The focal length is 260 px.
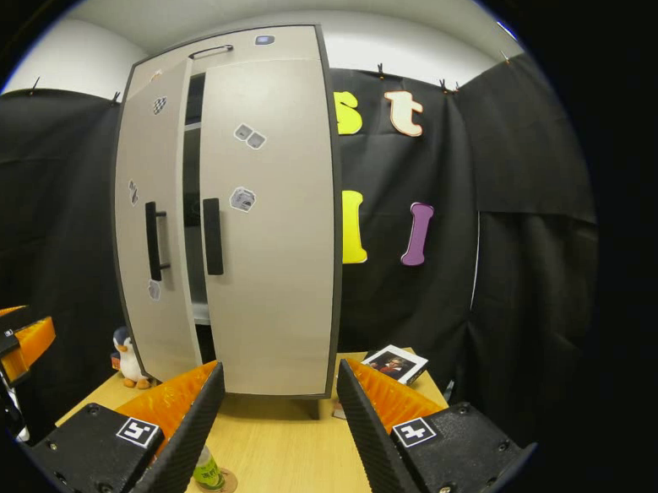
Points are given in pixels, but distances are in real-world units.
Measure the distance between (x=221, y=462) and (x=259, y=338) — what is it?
0.344 metres

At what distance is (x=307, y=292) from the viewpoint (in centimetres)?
43.4

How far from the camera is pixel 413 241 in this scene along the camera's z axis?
987mm

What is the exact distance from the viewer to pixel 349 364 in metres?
0.138

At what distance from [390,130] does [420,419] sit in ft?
3.645

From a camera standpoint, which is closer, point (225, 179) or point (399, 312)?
point (225, 179)

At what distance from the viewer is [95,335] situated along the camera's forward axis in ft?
2.097

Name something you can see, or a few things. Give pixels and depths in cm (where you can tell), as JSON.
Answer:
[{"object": "toy penguin", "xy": [127, 359], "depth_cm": 50.0}, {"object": "small green bottle", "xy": [207, 469]}]

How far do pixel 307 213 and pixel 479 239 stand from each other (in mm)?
956

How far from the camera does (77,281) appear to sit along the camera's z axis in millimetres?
602

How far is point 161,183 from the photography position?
352 millimetres

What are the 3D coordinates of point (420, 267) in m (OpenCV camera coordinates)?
(0.381, 0.084, 1.000)

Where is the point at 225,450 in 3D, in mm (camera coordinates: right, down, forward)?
(-192, 494, 335)

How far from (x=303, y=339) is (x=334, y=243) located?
206 millimetres

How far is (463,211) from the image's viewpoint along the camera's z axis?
100.2 centimetres

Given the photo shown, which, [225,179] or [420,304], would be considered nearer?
[225,179]

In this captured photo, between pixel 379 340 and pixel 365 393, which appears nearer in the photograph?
pixel 365 393

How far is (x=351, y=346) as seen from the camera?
0.996 metres
